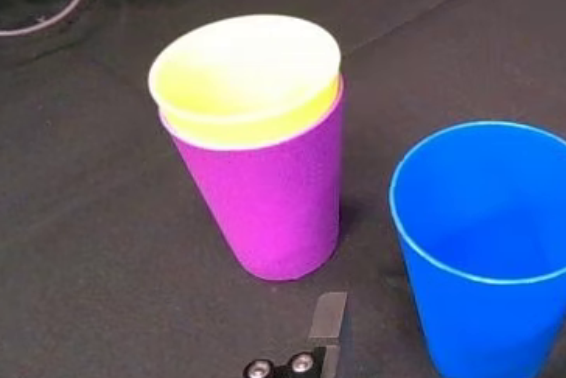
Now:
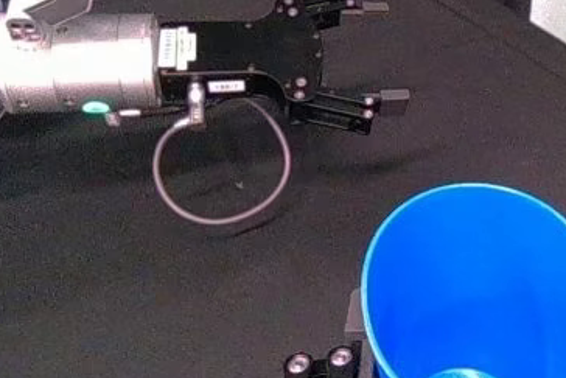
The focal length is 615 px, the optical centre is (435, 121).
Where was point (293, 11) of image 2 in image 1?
out of view
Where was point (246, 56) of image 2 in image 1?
out of view
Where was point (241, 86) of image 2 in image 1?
out of view
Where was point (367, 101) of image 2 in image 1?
out of view
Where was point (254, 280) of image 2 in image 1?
[59, 90]
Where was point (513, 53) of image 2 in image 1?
out of view
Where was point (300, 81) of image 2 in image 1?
out of view
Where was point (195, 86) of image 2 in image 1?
out of view
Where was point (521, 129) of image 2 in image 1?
out of view
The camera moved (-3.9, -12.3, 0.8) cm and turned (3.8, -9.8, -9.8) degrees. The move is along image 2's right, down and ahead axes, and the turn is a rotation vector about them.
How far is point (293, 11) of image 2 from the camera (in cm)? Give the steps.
Match in image 1: out of view, so can't triangulate
Estimated depth ≈ 40.1 cm
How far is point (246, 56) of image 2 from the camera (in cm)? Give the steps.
Match in image 1: out of view, so can't triangulate
Estimated depth ≈ 37.1 cm
